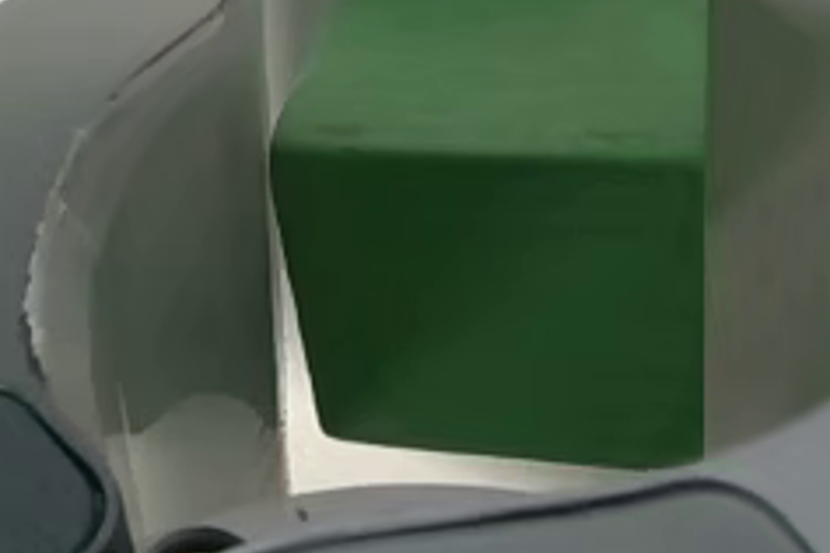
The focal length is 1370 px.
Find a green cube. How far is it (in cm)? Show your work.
Position in the image: (492, 127)
Edges: (275, 194), (706, 213)
Size in the image = sqrt((706 - 275)^2 + (213 - 194)^2) = 431 px
Physical size: about 3.8 cm
Distance = focal length * physical size / size in the image = 1370 * 3.8 / 431 = 12.1 cm
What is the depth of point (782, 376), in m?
0.178
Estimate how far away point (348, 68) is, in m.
0.136
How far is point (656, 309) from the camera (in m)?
0.124
